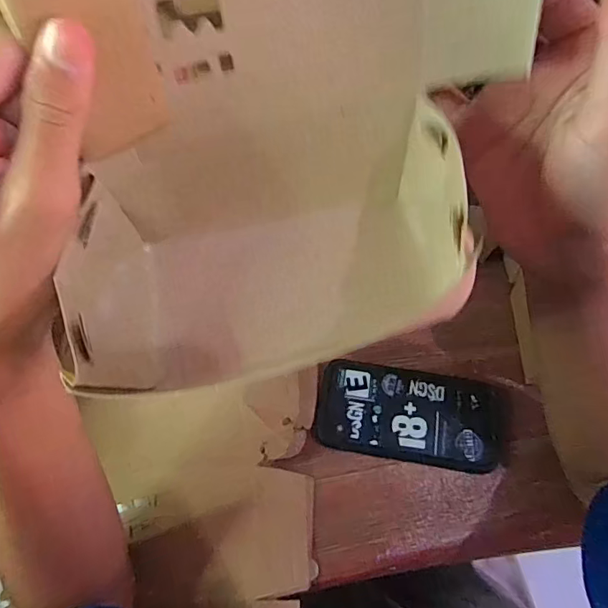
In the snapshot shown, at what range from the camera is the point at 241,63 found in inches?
7.30

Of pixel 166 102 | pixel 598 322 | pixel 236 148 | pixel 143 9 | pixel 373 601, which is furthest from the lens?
pixel 373 601

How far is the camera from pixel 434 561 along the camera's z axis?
0.36 m

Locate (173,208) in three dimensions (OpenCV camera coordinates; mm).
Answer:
(-59, -43, 219)

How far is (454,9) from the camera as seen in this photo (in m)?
0.17

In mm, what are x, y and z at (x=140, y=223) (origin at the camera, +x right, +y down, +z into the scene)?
(-74, -37, 218)

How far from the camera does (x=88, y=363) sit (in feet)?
0.54

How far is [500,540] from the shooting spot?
0.37 m

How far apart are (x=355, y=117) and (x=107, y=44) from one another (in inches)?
3.87

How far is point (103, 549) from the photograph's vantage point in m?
0.29

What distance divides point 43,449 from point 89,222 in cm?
11.9

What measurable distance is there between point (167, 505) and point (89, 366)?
250mm

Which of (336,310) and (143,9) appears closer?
(143,9)

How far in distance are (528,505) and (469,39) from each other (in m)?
0.34

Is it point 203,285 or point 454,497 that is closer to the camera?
point 203,285

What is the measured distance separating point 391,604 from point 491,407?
243mm

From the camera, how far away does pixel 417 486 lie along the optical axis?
0.39 meters

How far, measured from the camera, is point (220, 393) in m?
0.39

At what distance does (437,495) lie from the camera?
38.4 centimetres

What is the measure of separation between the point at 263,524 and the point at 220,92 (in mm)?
305

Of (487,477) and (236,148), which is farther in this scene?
(487,477)

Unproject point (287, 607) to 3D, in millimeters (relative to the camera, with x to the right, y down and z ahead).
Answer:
(-12, 220, 350)

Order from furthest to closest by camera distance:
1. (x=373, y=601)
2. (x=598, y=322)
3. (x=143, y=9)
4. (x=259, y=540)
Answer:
(x=373, y=601) → (x=259, y=540) → (x=598, y=322) → (x=143, y=9)
